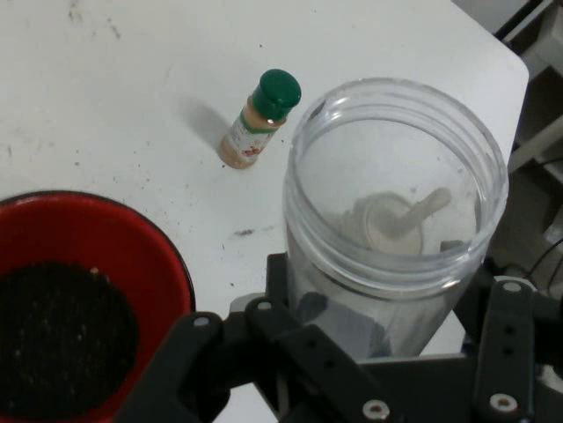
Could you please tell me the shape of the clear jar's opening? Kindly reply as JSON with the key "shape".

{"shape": "round"}

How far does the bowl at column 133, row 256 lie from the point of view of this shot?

Its depth is about 0.370 m.

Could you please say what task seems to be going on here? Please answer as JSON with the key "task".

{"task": "holding or moving a clear jar with a gripper above a table"}

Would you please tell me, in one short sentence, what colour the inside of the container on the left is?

The inside of the container on the left is red.

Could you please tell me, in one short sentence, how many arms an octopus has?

An octopus has eight arms.

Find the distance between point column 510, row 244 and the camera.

Roughly 1.483 m.

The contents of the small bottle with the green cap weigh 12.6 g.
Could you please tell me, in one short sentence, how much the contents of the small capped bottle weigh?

The contents of the small bottle weigh 12.6 g.

